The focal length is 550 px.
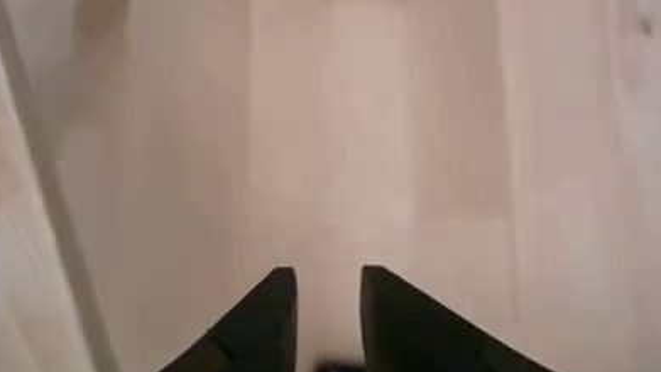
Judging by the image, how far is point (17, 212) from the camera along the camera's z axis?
0.177 metres

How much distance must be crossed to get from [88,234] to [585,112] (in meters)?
0.292

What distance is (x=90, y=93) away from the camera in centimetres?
36.1

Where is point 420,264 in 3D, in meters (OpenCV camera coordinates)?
(0.045, 0.040, 0.287)

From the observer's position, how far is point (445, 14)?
0.313 meters

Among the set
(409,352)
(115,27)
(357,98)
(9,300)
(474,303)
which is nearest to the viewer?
(409,352)

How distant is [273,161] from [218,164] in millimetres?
35

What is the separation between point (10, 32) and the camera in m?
0.209

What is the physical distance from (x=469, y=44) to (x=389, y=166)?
0.078 m

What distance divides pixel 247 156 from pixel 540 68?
163mm

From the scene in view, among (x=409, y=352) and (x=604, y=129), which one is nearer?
(x=409, y=352)

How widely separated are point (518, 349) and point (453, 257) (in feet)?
0.167

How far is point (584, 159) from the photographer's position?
0.279 meters

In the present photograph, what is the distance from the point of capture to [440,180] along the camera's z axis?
29.4 centimetres

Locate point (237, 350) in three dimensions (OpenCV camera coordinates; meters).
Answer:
(-0.012, 0.021, 0.068)

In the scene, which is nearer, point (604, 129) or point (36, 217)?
point (36, 217)

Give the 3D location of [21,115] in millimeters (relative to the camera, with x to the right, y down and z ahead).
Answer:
(-114, -26, 189)

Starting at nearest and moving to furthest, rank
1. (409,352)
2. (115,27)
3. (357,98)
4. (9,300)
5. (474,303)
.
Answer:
(409,352) < (9,300) < (474,303) < (357,98) < (115,27)

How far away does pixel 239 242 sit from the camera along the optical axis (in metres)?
0.313

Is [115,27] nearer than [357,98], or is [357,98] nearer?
[357,98]

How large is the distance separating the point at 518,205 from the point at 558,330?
0.201 feet

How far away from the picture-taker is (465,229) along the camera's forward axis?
0.285 meters

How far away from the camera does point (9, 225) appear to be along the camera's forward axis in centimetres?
17.7
